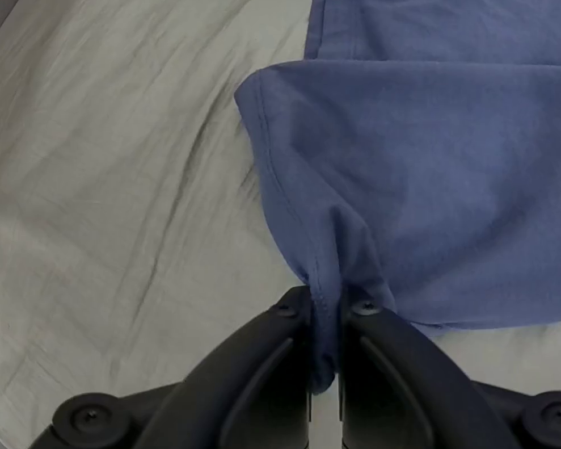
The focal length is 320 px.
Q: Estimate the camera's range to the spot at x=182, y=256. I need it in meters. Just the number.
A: 0.147
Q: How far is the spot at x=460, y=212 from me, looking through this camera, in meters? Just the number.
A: 0.123
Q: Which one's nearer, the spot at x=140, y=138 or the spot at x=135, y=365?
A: spot at x=135, y=365
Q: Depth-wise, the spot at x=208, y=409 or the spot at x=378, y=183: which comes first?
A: spot at x=208, y=409
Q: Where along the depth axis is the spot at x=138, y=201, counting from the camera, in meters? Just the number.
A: 0.159
